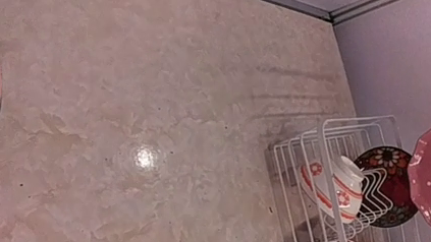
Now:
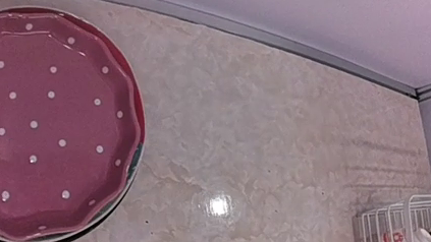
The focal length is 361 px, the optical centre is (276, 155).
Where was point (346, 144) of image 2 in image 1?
[250, 72]
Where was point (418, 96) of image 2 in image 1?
[332, 19]
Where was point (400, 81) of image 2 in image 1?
[311, 4]
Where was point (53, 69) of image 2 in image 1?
out of view
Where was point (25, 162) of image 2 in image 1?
out of view
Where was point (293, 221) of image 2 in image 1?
[194, 161]
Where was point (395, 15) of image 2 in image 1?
out of view
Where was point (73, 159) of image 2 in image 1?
out of view
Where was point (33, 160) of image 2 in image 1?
out of view
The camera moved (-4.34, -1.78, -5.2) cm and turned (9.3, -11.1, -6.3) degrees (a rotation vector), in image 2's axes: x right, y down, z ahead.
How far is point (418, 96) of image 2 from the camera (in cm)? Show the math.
In image 1: (332, 19)
Lens distortion: too large to triangulate
Depth by eye ≈ 92.5 cm
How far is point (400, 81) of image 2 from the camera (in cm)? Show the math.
In image 1: (311, 4)
Lens distortion: too large to triangulate
Depth by eye ≈ 85.3 cm
